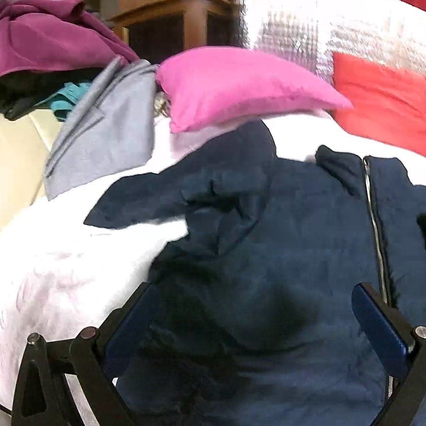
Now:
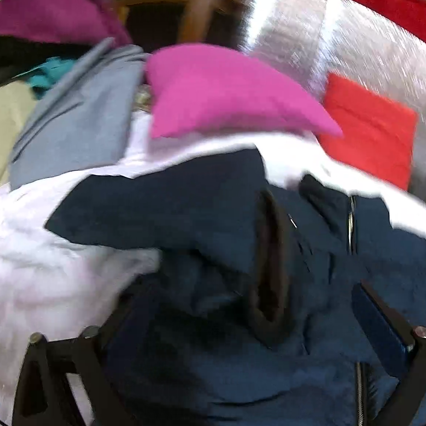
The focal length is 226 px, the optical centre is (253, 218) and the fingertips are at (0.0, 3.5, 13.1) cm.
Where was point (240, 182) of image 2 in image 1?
[250, 151]
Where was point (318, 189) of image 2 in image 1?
[329, 155]
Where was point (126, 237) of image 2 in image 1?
[157, 217]
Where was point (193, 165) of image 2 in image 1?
[207, 146]
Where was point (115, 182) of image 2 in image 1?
[144, 179]
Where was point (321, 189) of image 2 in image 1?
[332, 154]
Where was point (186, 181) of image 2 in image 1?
[201, 159]
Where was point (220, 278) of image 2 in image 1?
[238, 238]
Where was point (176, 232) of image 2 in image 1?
[197, 204]
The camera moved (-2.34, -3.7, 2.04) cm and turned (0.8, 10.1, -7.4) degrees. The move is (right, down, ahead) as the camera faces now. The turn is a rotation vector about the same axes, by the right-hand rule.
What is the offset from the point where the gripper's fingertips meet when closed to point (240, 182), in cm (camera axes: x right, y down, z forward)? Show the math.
Same point in image 1: (250, 151)
Lens distortion: too large to triangulate
Depth by eye ≈ 20.0 cm
Right of the camera = (x − centre x) × depth / focal length = (240 − 253) × 20.0 / 226 = -1.2 cm
Down from the camera = (y − centre y) × depth / focal length = (182 − 218) × 20.0 / 226 = -3.2 cm
From the fingertips = (right, down, depth) − fingertips = (-1.2, -3.2, 20.0) − (0.0, 3.5, 13.1) = (-1.2, -6.7, 6.9) cm
Between the fingers? no
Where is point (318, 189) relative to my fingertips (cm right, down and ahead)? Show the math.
Same point in image 1: (329, 155)
Lens distortion: too large to triangulate
Depth by eye ≈ 34.5 cm
Right of the camera ≈ 10.1 cm
Down from the camera ≈ -4.7 cm
From the fingertips = (right, down, depth) − fingertips = (10.1, -4.7, 34.5) − (0.0, 3.5, 13.1) = (10.1, -8.2, 21.4) cm
Between the fingers? no
